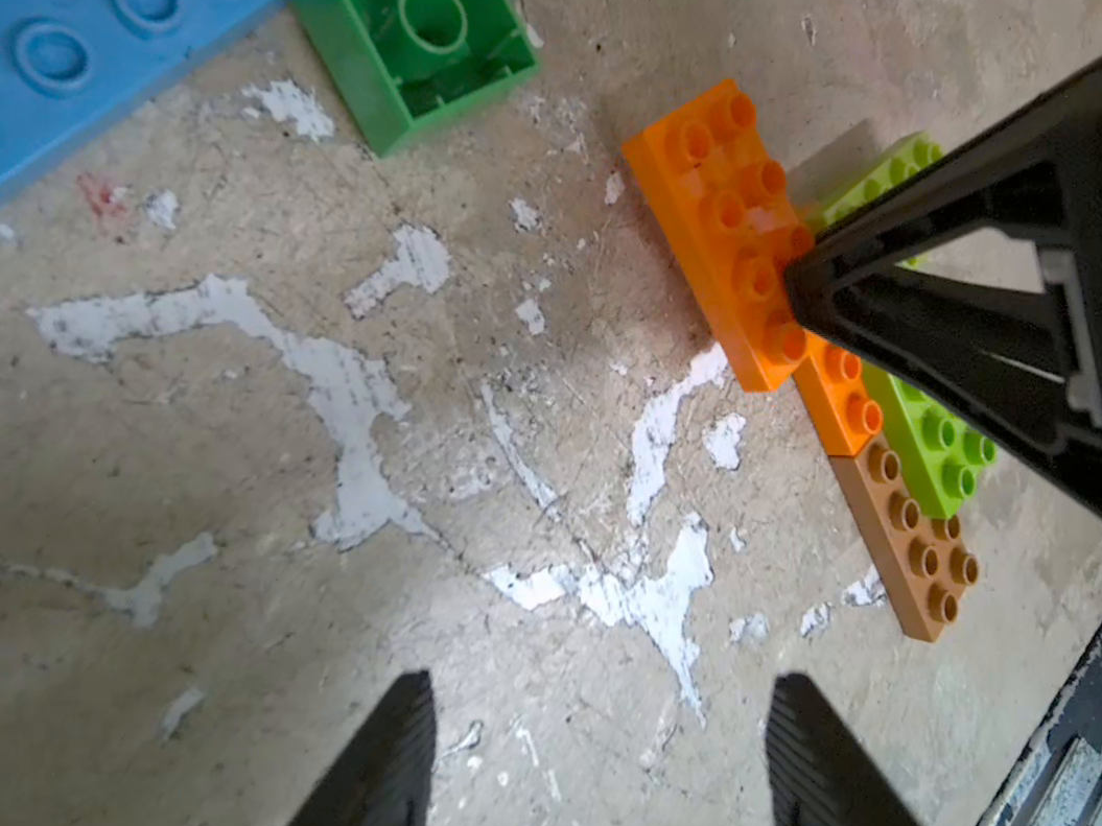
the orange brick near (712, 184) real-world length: 61 mm
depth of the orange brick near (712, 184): 162 mm
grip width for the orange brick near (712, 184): 30 mm
